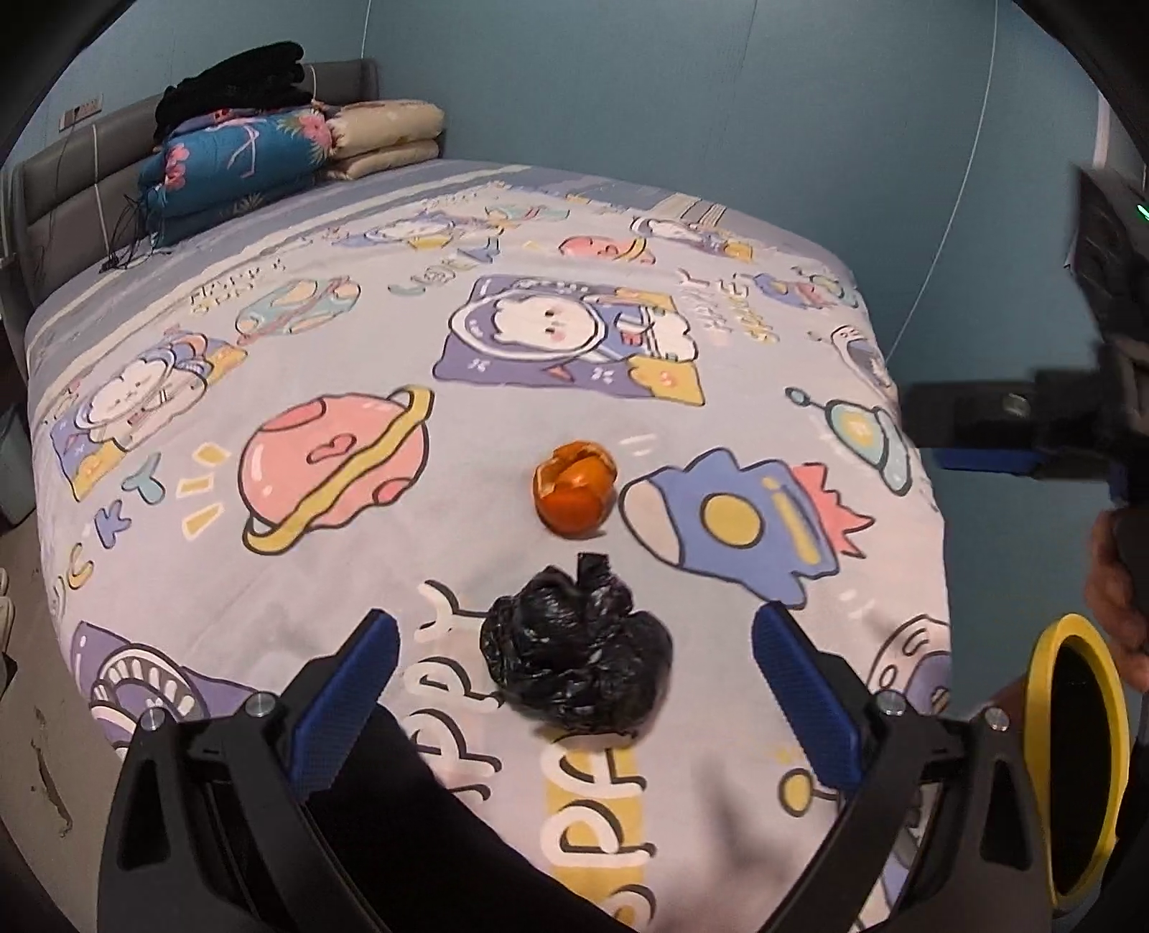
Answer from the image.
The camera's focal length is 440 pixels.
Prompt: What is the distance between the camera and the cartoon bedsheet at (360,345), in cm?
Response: About 39cm.

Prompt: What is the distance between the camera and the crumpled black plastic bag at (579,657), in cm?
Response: About 17cm.

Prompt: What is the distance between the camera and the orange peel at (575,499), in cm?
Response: About 25cm.

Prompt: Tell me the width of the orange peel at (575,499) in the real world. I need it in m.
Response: Probably around 0.05m.

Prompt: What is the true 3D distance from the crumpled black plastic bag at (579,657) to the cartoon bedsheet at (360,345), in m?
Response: approx 0.37m

